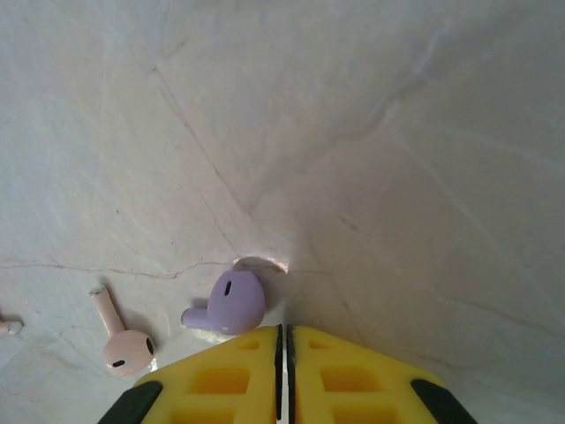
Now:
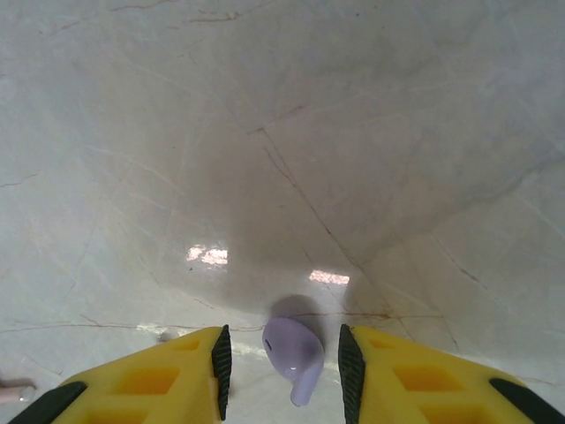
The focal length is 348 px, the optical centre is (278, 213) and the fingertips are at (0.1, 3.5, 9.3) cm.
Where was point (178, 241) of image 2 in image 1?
[107, 183]
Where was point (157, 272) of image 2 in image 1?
[95, 214]
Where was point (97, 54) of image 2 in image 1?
[37, 7]
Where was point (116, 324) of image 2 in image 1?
[71, 266]
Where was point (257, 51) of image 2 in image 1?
out of view
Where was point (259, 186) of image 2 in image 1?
[159, 127]
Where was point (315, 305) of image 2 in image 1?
[215, 253]
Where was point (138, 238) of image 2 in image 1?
[79, 180]
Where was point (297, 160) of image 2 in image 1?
[185, 98]
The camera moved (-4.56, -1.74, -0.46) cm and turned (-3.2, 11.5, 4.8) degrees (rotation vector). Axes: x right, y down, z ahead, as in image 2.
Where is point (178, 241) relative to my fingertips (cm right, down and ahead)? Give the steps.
Same point in image 1: (107, 183)
Lens distortion: small
Corrected for the turn = (107, 183) rotated by (3.2, -11.5, -4.8) degrees = (5, 178)
Disparity in x = 5 - 178 = -173 px
Pixels from centre = 5 - 278 = -273 px
Depth = (focal length * move right - pixels from centre * move ahead) / disparity = (348 * (-4.56) - (-273) * (-0.46)) / (-173) = (-1586.88 - 125.58) / (-173) = -1712.46 / (-173) = 9.9 cm
Right of the camera = (x - centre x) * depth / focal length = (178 - 278) * 9.9 / 348 = -2.8 cm
Down from the camera = (y - centre y) * depth / focal length = (241 - 213) * 9.9 / 348 = 0.8 cm
Offset = (right, down, depth) - fingertips = (-2.8, 0.8, 9.9) - (0.1, 3.5, 9.3) = (-2.9, -2.7, 0.6) cm
Between the fingers? no
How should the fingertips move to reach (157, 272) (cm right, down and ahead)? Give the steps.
Same point in image 1: (95, 214)
Lens distortion: small
Corrected for the turn = (95, 214) rotated by (3.2, -11.5, -4.8) degrees = (-6, 214)
Disparity in x = -6 - 157 = -163 px
Pixels from centre = -6 - 278 = -284 px
Depth = (focal length * move right - pixels from centre * move ahead) / disparity = (348 * (-4.56) - (-284) * (-0.46)) / (-163) = (-1586.88 - 130.64) / (-163) = -1717.52 / (-163) = 10.5 cm
Right of the camera = (x - centre x) * depth / focal length = (157 - 278) * 10.5 / 348 = -3.7 cm
Down from the camera = (y - centre y) * depth / focal length = (272 - 213) * 10.5 / 348 = 1.8 cm
Offset = (right, down, depth) - fingertips = (-3.7, 1.8, 10.5) - (0.1, 3.5, 9.3) = (-3.8, -1.7, 1.2) cm
Between the fingers? no
